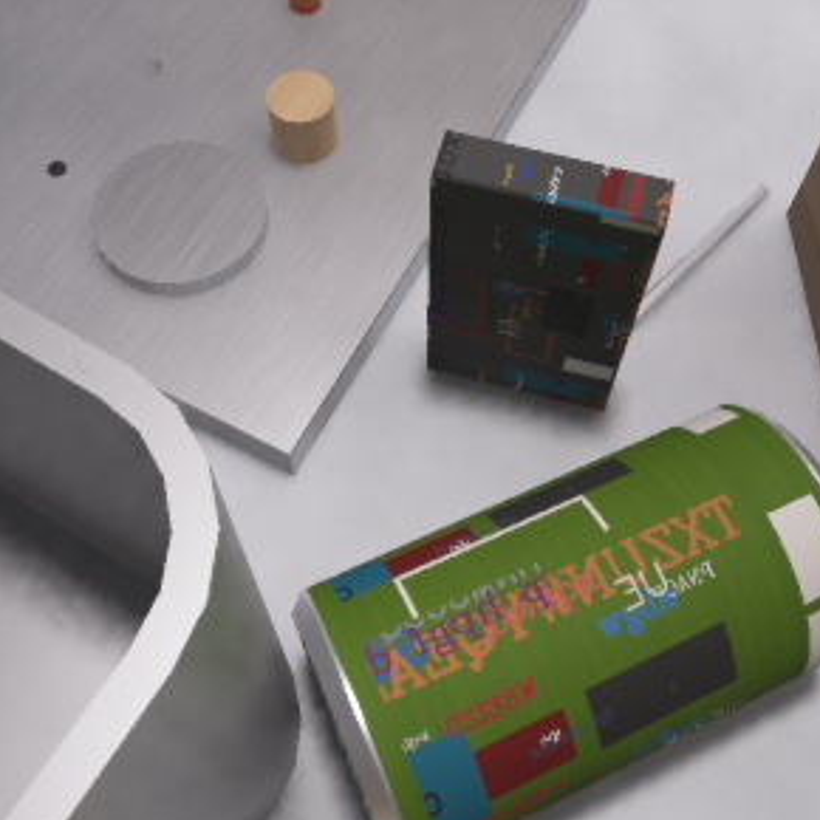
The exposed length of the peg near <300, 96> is 2.0 cm.
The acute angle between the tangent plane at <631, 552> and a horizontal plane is 4 degrees.
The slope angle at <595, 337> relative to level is 90 degrees.
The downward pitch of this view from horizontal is 65 degrees.
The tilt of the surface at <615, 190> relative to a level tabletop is 0 degrees.
